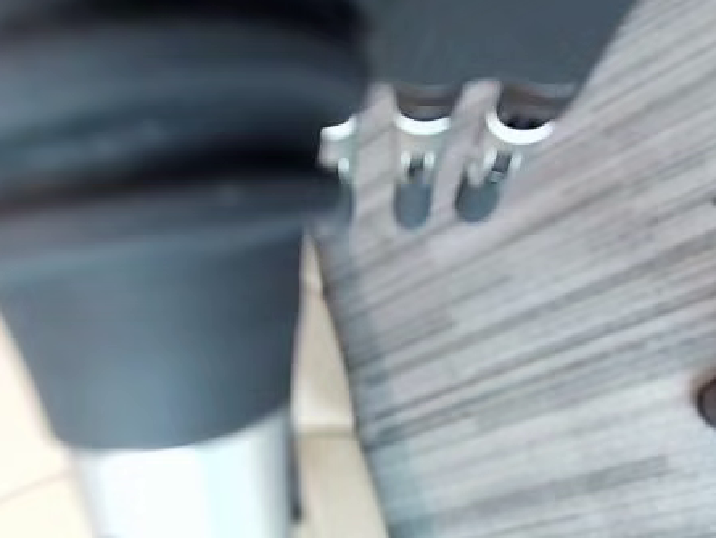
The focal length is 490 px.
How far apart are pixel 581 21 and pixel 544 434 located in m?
0.573

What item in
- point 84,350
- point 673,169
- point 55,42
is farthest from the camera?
point 673,169

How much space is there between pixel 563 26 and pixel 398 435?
0.625 metres

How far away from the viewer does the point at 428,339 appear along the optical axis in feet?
2.124

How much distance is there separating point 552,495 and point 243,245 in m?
0.612

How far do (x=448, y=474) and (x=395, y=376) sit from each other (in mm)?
146

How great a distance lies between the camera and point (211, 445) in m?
0.070

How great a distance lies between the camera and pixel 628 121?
1.929 ft

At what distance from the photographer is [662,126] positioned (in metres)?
0.569

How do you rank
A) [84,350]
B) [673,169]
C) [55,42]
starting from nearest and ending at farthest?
[55,42] → [84,350] → [673,169]

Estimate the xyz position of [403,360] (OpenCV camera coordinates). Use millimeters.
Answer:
(62, 125, 658)

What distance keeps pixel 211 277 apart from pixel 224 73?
0.082 ft

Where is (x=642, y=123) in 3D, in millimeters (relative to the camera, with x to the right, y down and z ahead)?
(318, -160, 581)

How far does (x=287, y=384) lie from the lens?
7.7 cm

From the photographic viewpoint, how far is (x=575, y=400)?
0.556 m

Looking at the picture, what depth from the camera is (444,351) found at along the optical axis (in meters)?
0.633

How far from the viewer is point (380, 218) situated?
2.396 ft

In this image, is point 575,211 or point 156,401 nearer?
point 156,401

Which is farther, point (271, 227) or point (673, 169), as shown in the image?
point (673, 169)

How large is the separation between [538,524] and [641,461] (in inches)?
5.37

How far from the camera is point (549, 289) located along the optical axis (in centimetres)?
58.9

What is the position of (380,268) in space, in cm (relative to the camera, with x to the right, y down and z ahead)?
(3.2, 0.0, 70.6)

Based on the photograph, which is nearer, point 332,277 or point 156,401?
point 156,401
